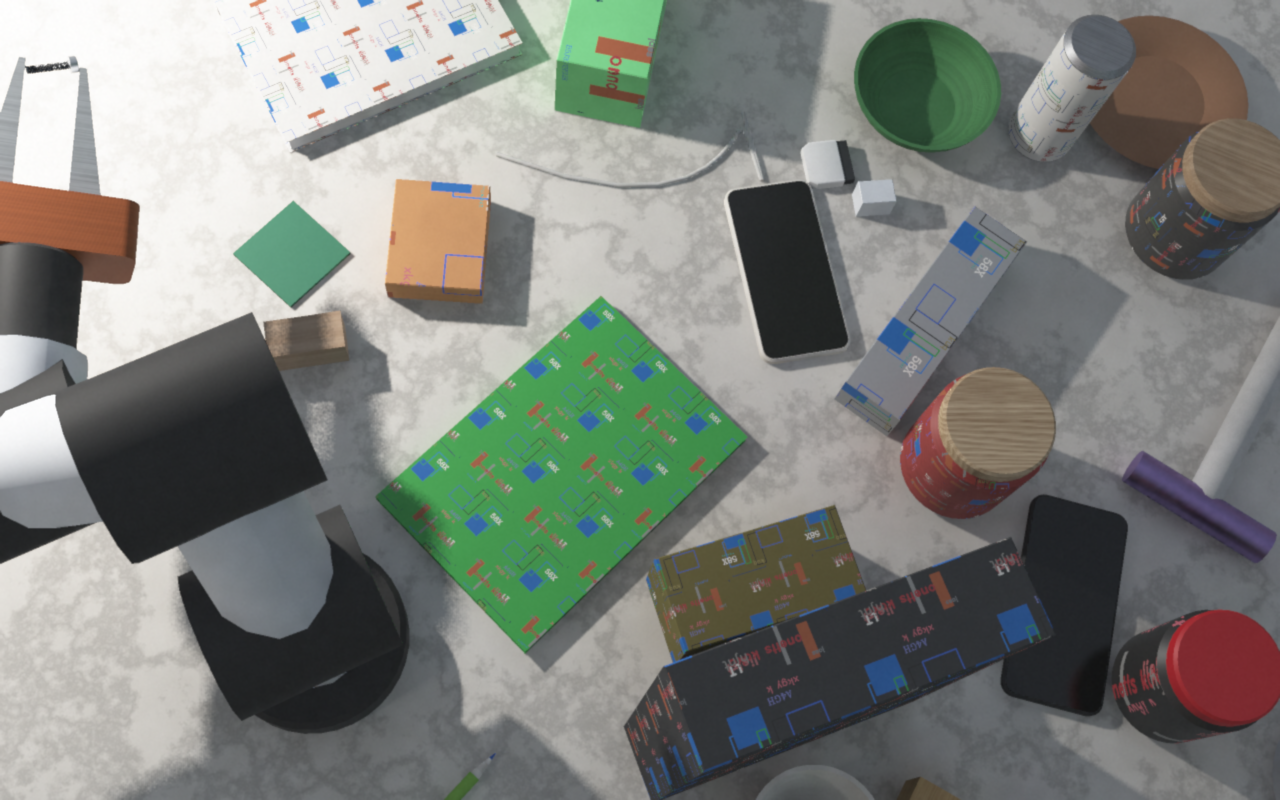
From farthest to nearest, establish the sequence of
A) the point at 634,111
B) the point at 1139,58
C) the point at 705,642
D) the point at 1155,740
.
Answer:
1. the point at 1139,58
2. the point at 634,111
3. the point at 1155,740
4. the point at 705,642

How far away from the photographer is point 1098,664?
40.34 inches

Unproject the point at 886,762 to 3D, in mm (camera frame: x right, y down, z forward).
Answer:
(169, 249, 1000)

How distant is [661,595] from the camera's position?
0.974 m

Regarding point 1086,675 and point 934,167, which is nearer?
point 1086,675

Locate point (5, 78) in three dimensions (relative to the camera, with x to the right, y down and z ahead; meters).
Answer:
(-0.484, -0.245, 1.110)

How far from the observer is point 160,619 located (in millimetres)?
992

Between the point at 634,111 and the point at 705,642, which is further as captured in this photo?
the point at 634,111

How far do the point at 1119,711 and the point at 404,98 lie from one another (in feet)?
2.283

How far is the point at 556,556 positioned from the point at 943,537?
0.281 meters

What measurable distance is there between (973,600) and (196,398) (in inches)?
15.74

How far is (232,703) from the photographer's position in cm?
84.3

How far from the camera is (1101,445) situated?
42.75 inches

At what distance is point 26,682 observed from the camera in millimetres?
972

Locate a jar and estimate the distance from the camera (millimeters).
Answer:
[1197, 676], 930 millimeters

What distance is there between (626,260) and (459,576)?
0.273 meters

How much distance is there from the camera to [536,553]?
1.016 m

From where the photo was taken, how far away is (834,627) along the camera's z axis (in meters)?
0.730

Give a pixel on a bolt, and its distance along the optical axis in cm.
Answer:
[55, 66], 93.2 cm
